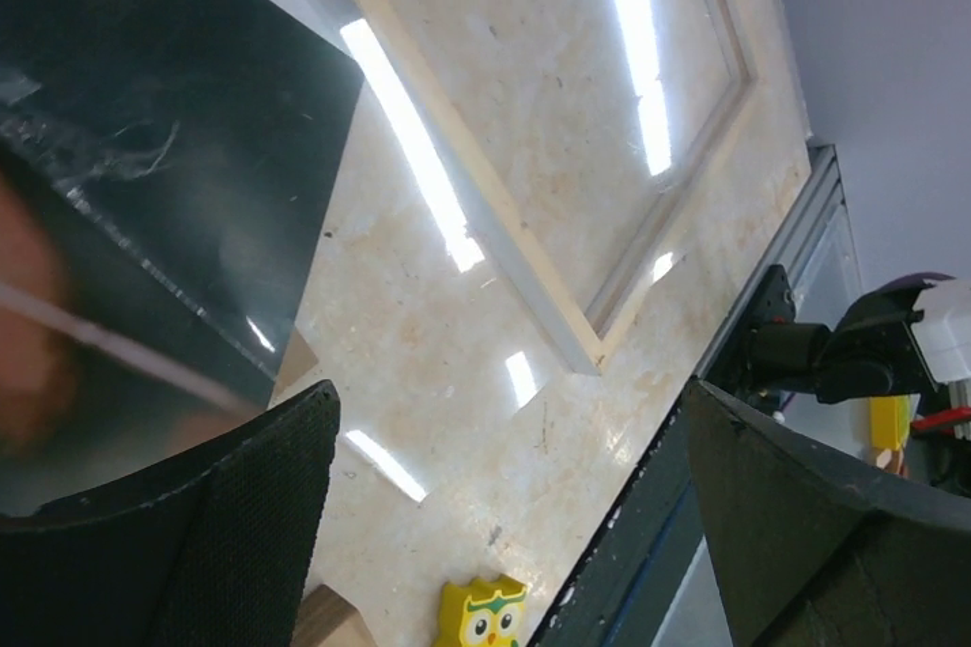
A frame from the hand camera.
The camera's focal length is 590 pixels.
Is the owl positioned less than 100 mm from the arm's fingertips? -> No.
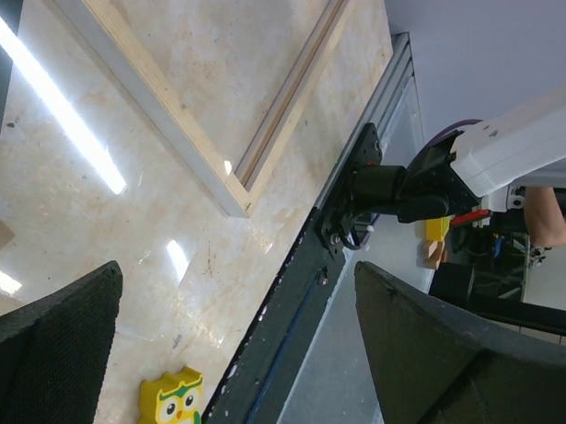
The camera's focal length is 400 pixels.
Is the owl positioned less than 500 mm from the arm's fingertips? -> Yes.
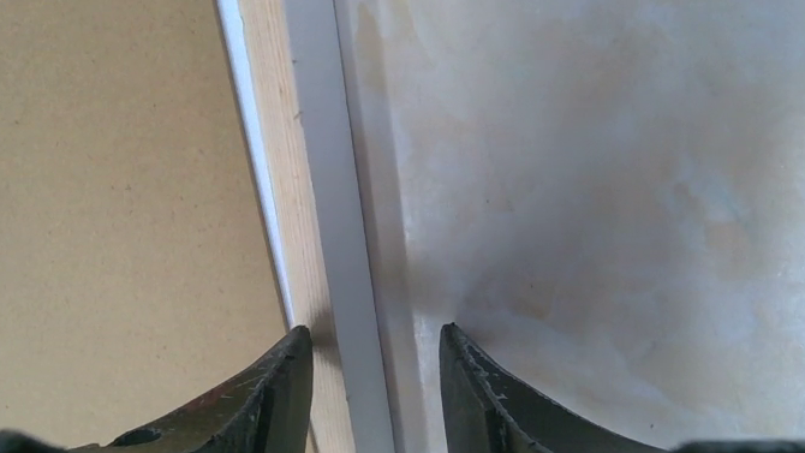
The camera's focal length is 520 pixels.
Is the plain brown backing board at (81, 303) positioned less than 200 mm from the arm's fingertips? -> Yes.
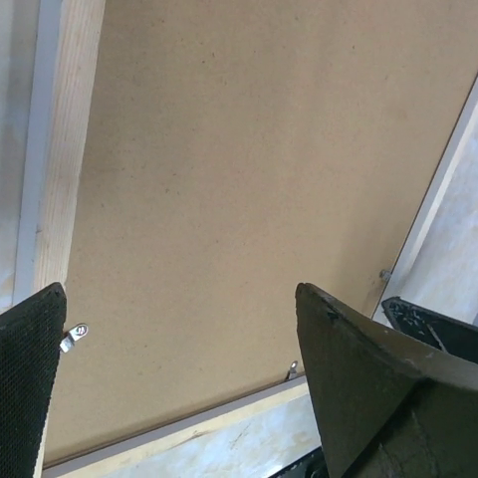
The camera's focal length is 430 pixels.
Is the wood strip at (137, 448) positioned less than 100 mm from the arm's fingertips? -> No.
